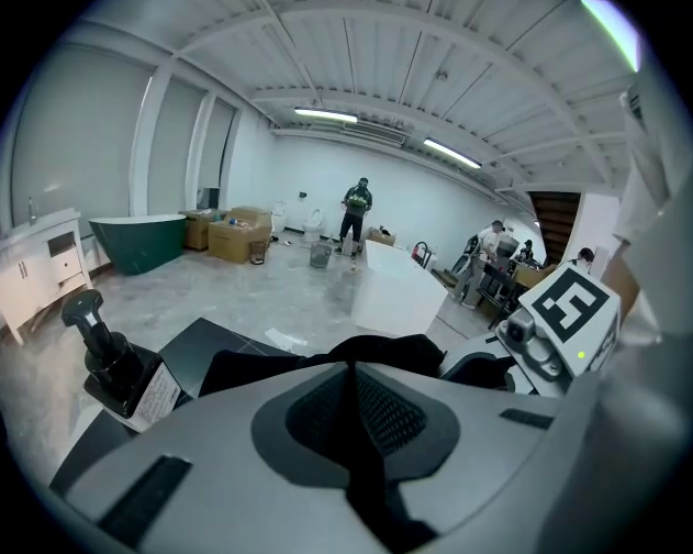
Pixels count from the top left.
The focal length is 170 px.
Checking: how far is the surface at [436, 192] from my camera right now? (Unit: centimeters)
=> 355.7 cm
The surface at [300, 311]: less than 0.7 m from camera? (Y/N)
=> N
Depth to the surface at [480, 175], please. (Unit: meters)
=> 2.997 m
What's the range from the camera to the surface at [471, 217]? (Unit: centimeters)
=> 363.9 cm
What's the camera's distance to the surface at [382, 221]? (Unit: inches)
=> 157.0 in
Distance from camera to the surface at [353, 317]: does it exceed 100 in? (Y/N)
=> N
